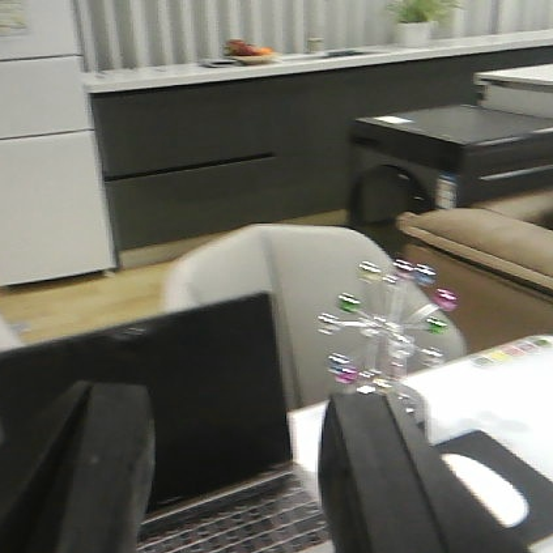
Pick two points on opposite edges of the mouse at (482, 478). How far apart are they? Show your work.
Real span ≈ 9.1 cm
Endpoints: (460, 455), (521, 519)
Span in pixels = √((521 − 460)² + (519 − 455)²) = 88 px
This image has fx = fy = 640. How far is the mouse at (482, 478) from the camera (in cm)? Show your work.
Distance from the camera = focal length × real span / span in pixels = 640 × 9.1 / 88 = 66.2 cm
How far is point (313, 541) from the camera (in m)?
0.628
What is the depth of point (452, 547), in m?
0.073
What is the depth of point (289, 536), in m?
0.635
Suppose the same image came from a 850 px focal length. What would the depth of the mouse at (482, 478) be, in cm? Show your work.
Distance from the camera = focal length × real span / span in pixels = 850 × 9.1 / 88 = 87.9 cm
